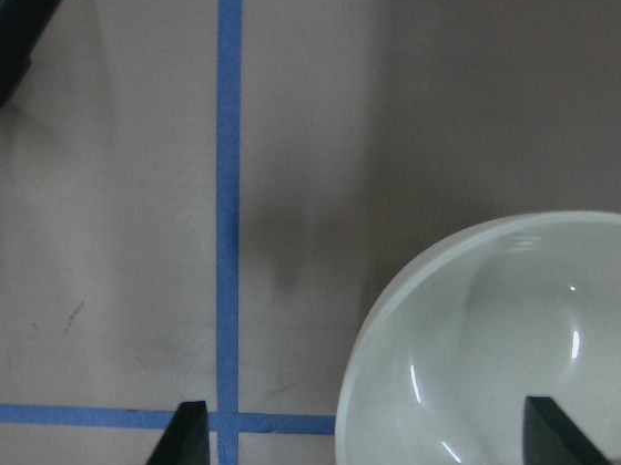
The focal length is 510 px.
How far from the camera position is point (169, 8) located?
20.7 centimetres

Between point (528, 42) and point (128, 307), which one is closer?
point (528, 42)

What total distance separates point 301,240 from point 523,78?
0.381 ft

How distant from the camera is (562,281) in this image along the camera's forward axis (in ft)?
0.748

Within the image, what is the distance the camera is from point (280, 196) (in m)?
0.221

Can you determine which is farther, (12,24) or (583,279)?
(583,279)

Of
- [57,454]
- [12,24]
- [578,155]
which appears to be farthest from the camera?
[57,454]

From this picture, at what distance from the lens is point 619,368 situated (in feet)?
0.733

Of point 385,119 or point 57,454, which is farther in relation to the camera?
point 57,454

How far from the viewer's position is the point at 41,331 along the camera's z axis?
235 mm

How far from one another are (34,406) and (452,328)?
197mm

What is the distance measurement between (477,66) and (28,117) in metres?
0.188

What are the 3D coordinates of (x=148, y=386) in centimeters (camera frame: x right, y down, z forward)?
(-7.5, 7.2, 24.0)

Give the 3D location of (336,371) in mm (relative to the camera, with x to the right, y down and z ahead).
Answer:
(12, 64, 239)

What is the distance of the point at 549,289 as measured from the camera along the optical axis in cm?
23.0

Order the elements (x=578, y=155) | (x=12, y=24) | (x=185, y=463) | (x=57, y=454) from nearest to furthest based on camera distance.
(x=185, y=463), (x=12, y=24), (x=578, y=155), (x=57, y=454)

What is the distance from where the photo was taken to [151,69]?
21.1 cm

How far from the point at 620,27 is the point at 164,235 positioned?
211 millimetres

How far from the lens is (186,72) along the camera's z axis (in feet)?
0.694

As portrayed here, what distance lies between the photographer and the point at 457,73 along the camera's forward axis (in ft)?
0.694

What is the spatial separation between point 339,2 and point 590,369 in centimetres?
19.7

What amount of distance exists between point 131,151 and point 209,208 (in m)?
0.040

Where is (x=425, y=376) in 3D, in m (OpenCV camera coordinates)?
(0.053, 0.067, 0.238)
